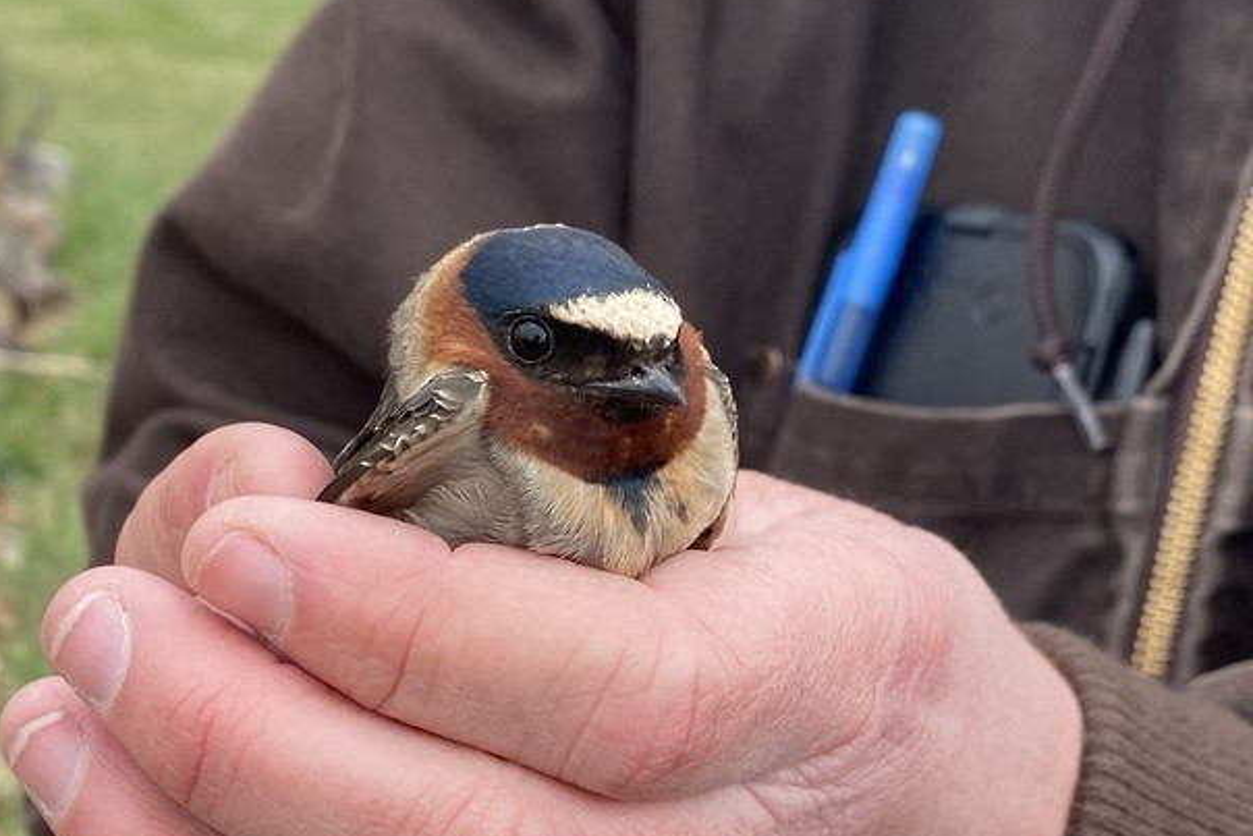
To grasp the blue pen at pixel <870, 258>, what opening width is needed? 0.012 meters
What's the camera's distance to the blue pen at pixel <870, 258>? 0.537 meters
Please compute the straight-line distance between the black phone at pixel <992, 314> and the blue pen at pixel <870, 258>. 0.029 meters
